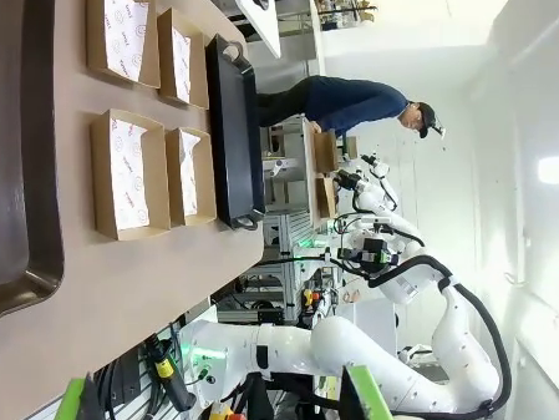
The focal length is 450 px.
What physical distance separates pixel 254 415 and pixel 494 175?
11.122ft

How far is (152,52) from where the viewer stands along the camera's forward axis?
581 mm

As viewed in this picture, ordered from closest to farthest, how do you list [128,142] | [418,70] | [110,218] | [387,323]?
[110,218], [128,142], [387,323], [418,70]

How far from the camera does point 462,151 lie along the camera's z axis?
475.3cm

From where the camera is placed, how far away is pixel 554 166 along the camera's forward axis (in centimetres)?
293.4

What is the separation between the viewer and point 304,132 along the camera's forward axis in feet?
8.250

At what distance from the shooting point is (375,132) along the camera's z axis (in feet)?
16.328

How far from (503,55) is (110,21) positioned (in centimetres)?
421.6

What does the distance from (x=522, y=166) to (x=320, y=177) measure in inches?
83.48

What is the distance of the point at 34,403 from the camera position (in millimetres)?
334

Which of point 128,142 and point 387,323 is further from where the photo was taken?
point 387,323

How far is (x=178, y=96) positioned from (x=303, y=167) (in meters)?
2.000

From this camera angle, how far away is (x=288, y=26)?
3909 mm

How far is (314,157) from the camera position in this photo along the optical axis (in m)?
2.630

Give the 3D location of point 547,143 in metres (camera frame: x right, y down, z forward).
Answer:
(2.071, -0.524, 3.047)

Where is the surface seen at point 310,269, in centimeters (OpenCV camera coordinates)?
(18.6, 34.9, 263.2)

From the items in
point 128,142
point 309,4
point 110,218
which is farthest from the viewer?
point 309,4

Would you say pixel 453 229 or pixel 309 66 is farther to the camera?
pixel 453 229

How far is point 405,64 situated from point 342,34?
685 mm

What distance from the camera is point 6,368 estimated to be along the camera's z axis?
0.309 m

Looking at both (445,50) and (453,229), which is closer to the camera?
(445,50)

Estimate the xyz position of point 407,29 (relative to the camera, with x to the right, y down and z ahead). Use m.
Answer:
(1.277, -1.758, 4.073)

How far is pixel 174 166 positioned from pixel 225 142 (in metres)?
0.248
